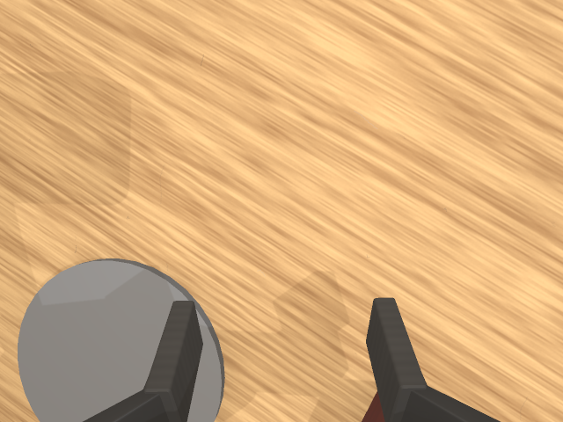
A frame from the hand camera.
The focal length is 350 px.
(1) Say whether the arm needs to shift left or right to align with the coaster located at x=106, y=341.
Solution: Left, judging by the image.
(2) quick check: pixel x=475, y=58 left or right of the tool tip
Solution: Right, as far as I can tell.
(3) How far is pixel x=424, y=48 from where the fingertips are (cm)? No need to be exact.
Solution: About 10 centimeters straight-line.
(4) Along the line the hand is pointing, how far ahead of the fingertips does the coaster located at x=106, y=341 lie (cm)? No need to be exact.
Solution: Approximately 2 centimeters.
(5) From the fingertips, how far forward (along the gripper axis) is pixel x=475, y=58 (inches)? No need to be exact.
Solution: Estimated 2 inches.
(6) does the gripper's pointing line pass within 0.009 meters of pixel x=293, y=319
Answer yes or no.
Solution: no
